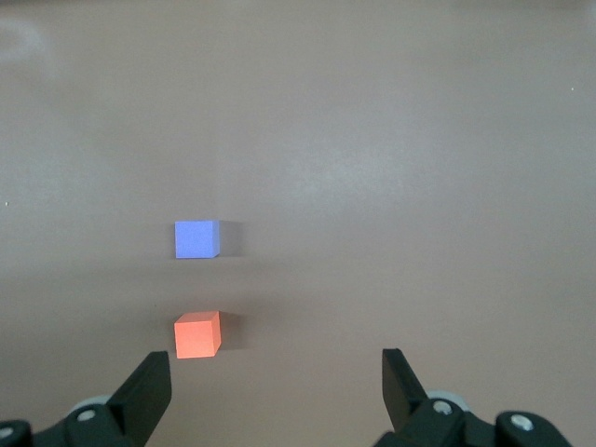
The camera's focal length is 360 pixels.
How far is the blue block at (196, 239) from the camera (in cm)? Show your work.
Physical size ≈ 6.9 cm
Opposite edges: (175, 239), (219, 239)
Size in pixels = 219 − 175 = 44 px
Distance from the camera = focal length × physical size ÷ size in pixels = 360 × 6.9 ÷ 44 = 56.5 cm
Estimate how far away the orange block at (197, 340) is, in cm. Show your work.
Physical size ≈ 7.5 cm
Opposite edges: (196, 312), (199, 357)
Size in pixels = √((199 − 196)² + (357 − 312)²) = 45 px
Distance from the camera = focal length × physical size ÷ size in pixels = 360 × 7.5 ÷ 45 = 60.0 cm
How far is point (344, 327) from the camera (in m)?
0.659
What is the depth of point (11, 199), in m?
0.631
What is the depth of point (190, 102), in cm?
63.1
